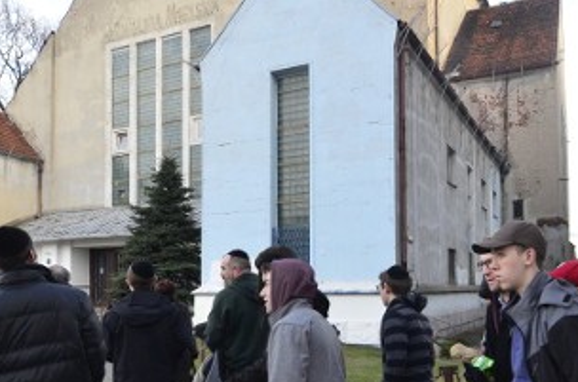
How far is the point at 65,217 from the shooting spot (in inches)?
1105

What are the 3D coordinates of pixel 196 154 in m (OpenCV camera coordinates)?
(-3.56, -1.37, 25.40)

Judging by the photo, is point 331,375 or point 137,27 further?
point 137,27

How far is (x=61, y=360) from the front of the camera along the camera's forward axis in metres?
3.40

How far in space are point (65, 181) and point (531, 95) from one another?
23.4 m

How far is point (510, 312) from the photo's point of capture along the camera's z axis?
8.09ft

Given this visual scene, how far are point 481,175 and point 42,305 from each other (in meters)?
25.0

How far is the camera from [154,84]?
2709 centimetres

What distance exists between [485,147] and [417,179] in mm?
11688

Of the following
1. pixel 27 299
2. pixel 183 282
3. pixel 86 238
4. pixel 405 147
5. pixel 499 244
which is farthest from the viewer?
pixel 86 238

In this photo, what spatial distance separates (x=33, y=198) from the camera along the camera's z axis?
3022cm

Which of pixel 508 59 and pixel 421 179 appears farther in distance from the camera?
pixel 508 59

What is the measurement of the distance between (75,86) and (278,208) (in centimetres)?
1609

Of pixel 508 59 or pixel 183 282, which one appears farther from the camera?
pixel 508 59

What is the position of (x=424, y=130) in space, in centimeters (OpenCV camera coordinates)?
(403, -176, 1781)

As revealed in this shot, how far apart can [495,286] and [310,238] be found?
45.3ft

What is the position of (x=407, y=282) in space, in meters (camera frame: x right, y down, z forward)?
(0.84, 0.64, 4.16)

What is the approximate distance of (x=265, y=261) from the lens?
4313 mm

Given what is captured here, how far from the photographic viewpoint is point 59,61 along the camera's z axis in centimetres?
3020

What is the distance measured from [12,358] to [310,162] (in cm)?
1375

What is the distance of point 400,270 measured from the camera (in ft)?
13.9

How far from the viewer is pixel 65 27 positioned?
1182 inches

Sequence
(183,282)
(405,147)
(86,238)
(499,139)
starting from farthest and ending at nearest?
1. (499,139)
2. (86,238)
3. (183,282)
4. (405,147)
